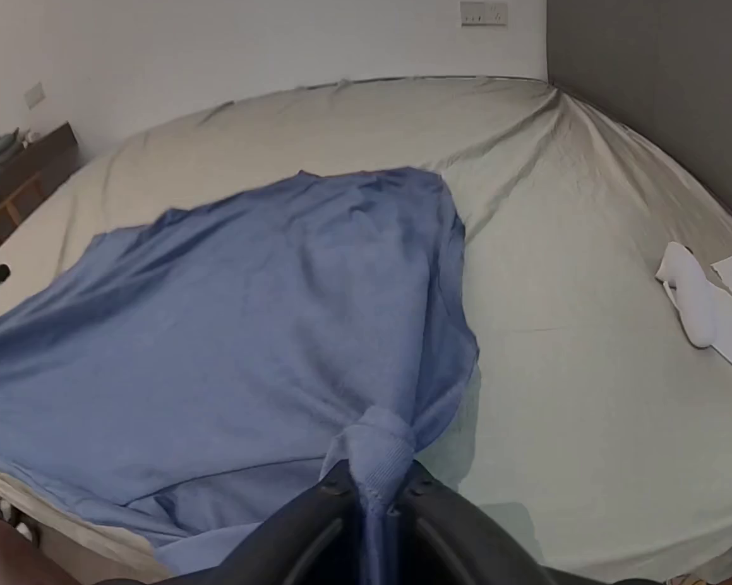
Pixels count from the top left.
| the spot at pixel (x=619, y=404) distance to camera | 236 millimeters. |
| range to the spot at pixel (x=405, y=176) | 499 millimeters. |
| viewer distance to the spot at pixel (x=378, y=181) | 482 millimeters. |
| the spot at pixel (x=463, y=425) camera distance | 250 millimeters. |
| distance between the spot at pixel (x=284, y=229) and the spot at pixel (x=463, y=425) | 298 millimeters. |
